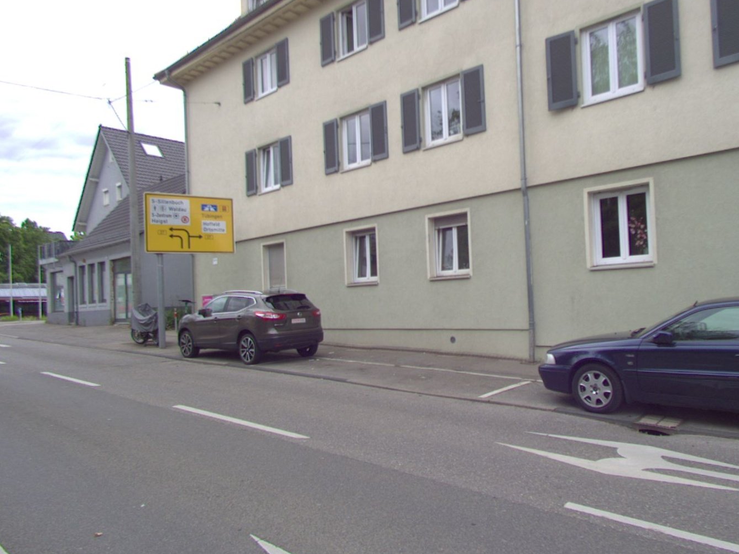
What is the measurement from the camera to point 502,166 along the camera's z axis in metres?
11.2

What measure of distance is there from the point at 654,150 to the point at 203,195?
502 inches

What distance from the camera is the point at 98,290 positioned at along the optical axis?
27349 millimetres

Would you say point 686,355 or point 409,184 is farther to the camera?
point 409,184

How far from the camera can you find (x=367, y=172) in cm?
1411

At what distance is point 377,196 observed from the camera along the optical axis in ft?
45.4

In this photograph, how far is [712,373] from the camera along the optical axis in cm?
563

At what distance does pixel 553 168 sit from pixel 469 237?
2321 millimetres

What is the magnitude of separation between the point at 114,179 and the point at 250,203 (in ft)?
74.9

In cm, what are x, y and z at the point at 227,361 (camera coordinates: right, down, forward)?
(-317, 184, 1266)

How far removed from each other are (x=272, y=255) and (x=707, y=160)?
12.2 m

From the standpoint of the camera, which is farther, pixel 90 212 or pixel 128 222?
pixel 90 212

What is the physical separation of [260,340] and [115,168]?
96.0 feet

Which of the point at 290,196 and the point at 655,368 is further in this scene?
the point at 290,196

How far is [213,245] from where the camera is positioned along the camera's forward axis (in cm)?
1722

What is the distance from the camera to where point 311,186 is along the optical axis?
1566 centimetres

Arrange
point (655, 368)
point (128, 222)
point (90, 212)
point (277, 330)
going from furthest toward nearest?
point (90, 212) > point (128, 222) > point (277, 330) > point (655, 368)

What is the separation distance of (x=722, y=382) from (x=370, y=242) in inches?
388

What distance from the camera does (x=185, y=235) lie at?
55.4ft

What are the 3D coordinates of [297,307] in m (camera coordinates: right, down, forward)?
(-1.57, 0.65, 12.41)

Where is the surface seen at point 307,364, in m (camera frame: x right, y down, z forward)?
(-1.27, 1.76, 11.51)

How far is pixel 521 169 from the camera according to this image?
1078 cm

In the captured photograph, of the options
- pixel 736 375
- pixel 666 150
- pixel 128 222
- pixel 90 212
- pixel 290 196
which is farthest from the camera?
pixel 90 212
